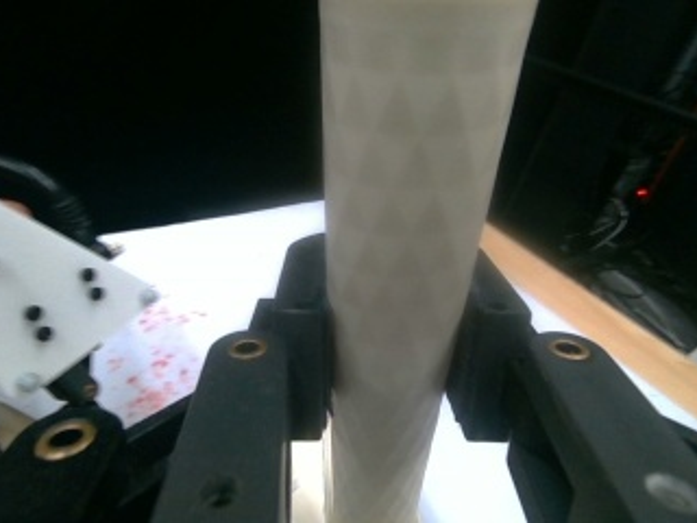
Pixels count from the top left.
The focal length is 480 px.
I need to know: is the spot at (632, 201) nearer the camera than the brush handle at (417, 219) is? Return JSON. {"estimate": false}
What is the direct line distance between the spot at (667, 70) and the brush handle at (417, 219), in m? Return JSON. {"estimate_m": 1.95}
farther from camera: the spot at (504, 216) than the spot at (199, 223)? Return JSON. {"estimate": true}
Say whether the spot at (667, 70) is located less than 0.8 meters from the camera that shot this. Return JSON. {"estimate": false}
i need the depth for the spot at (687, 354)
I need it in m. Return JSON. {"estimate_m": 1.47}
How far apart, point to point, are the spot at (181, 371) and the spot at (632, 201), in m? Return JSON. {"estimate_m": 1.82}
